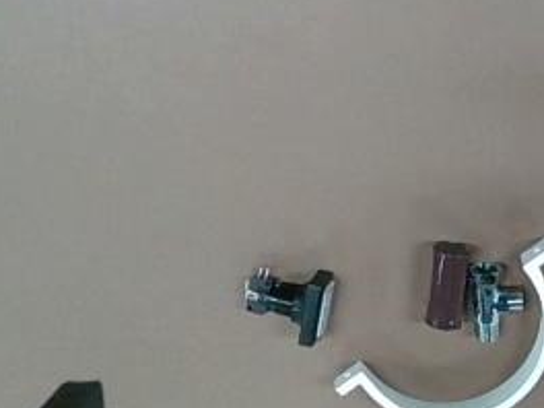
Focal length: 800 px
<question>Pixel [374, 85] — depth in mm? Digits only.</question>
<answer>577</answer>
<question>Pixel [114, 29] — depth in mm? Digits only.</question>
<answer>595</answer>
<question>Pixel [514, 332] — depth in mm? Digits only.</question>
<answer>615</answer>
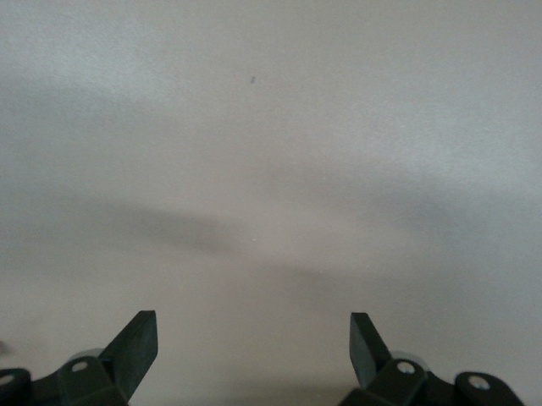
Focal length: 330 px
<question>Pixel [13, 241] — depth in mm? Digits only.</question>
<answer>256</answer>
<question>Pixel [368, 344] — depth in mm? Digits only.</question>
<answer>121</answer>
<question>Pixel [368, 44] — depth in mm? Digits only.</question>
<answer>237</answer>
